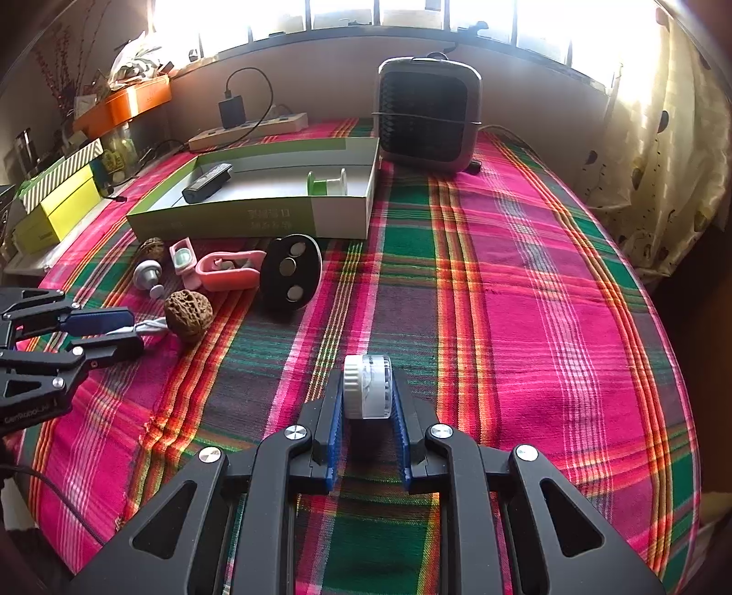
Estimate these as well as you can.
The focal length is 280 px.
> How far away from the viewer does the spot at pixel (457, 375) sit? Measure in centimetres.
13.1 centimetres
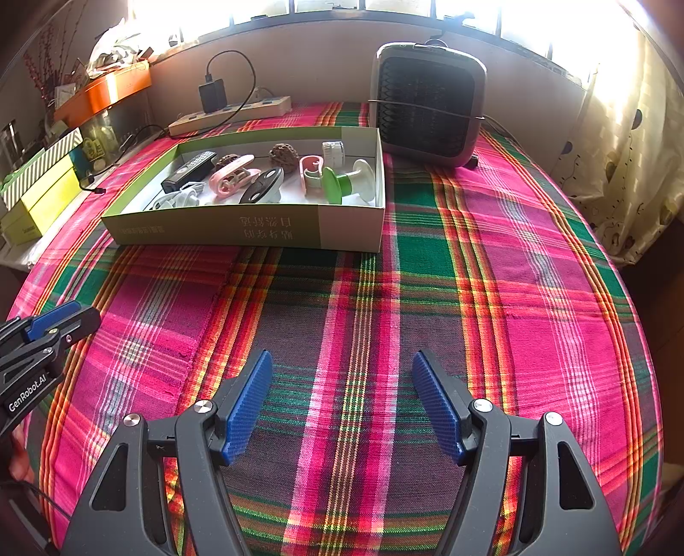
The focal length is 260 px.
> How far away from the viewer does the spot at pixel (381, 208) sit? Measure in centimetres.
13.9 centimetres
